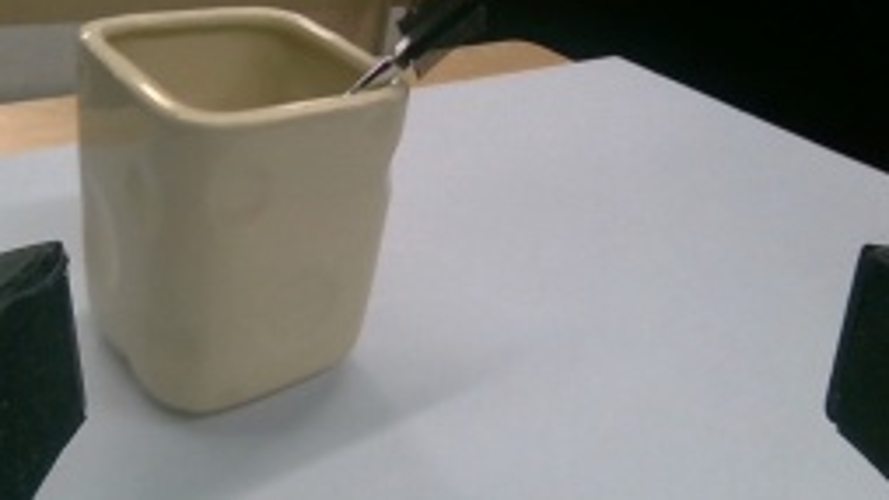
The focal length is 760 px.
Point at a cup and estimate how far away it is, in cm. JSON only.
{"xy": [236, 197], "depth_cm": 19.8}
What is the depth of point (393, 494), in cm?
23.8
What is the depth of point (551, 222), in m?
0.403
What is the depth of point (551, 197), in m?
0.429
